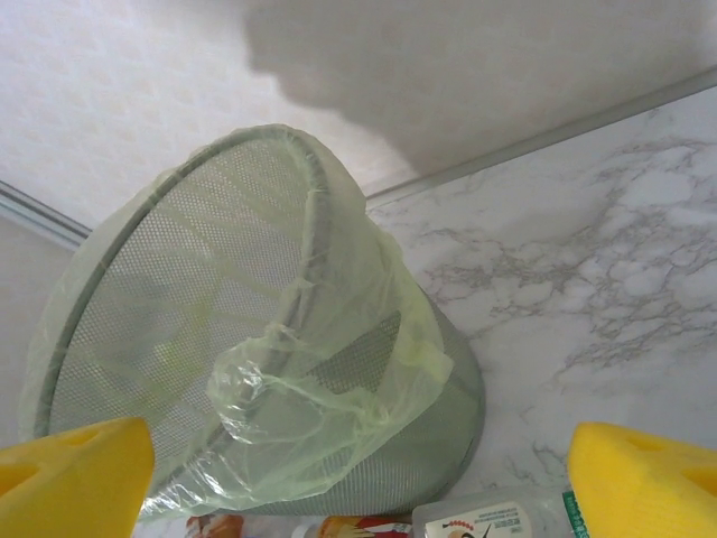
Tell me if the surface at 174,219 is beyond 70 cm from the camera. No.
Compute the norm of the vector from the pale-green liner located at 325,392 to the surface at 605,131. The segment joining the pale-green liner located at 325,392 and the surface at 605,131 has a length of 45.1 cm.
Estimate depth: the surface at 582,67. The surface at 582,67 is at a depth of 46.6 cm.
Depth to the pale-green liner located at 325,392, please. The image puts the pale-green liner located at 325,392 at a depth of 20.1 cm.
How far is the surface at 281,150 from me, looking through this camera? From the viewpoint of this photo, the surface at 281,150 is 30.1 cm away.
